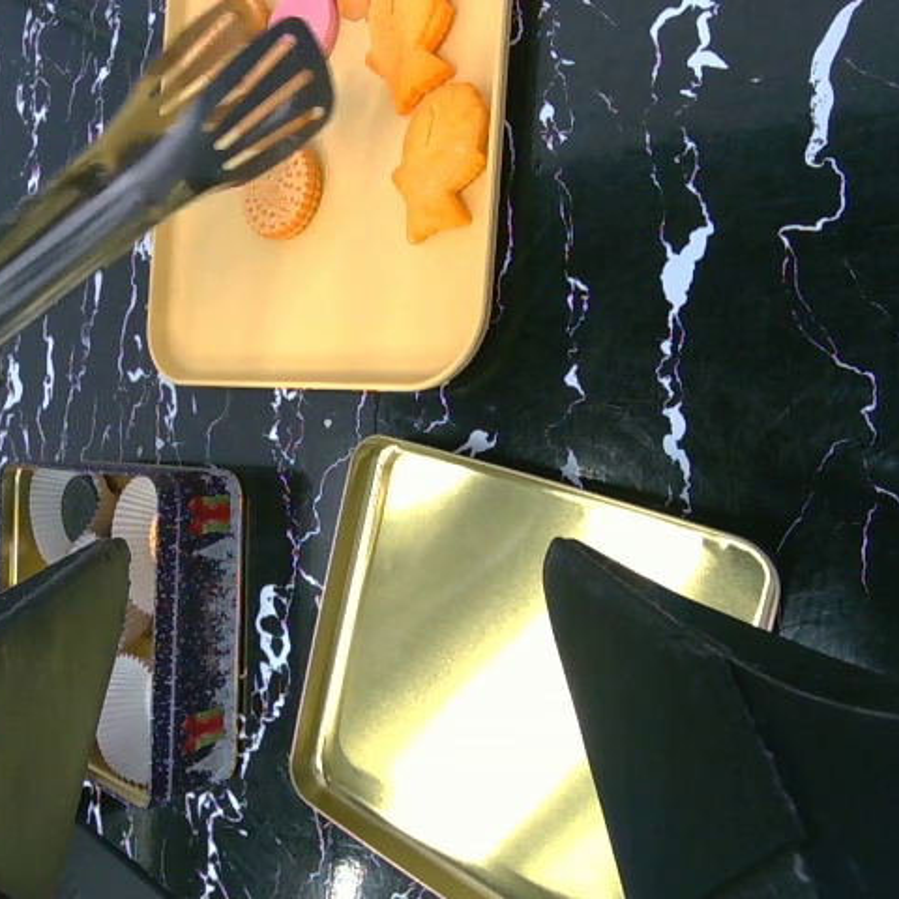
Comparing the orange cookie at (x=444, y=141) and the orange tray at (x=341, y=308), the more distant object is the orange tray.
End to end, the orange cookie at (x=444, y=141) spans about 63 millimeters.
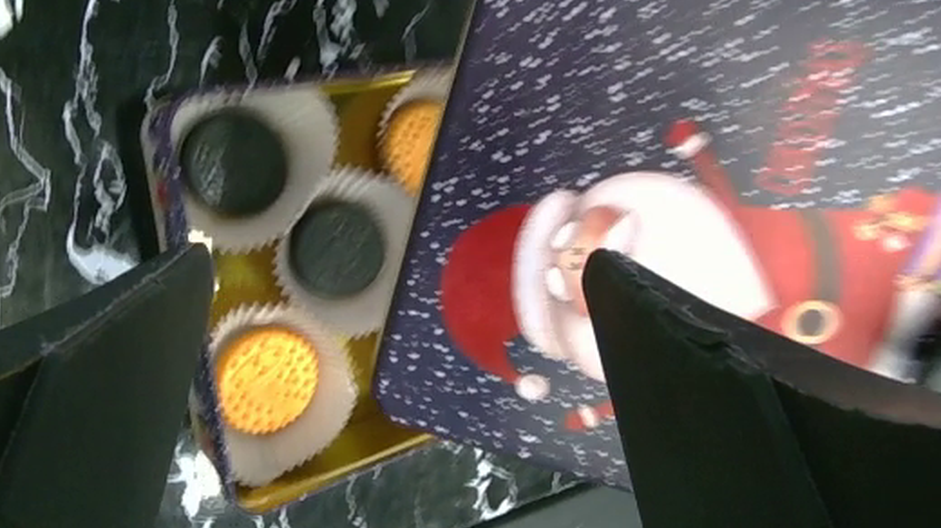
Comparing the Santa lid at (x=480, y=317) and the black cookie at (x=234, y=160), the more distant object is the black cookie.
